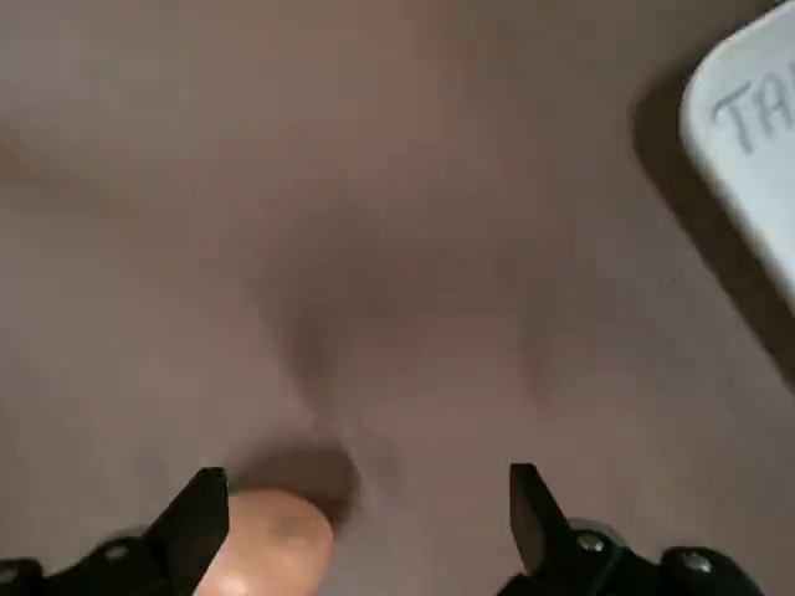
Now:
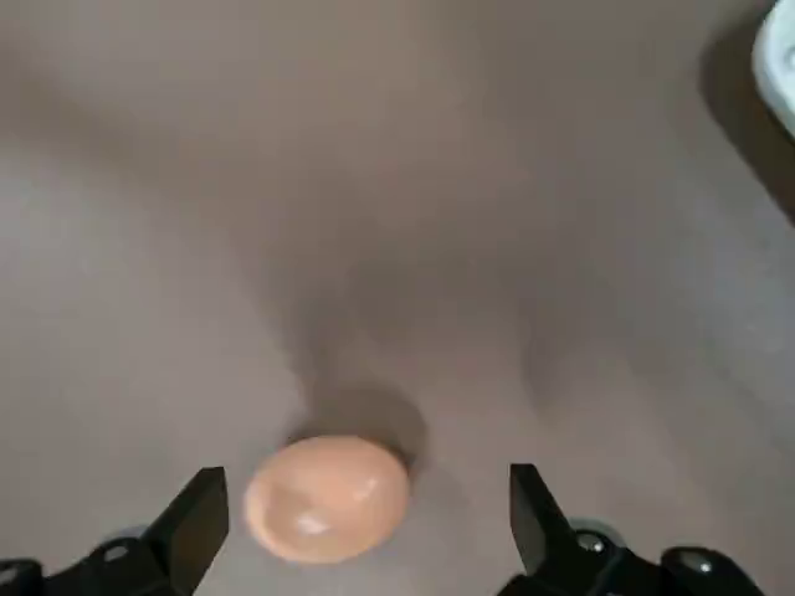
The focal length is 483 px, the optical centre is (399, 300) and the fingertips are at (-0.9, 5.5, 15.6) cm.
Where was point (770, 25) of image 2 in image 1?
[695, 81]
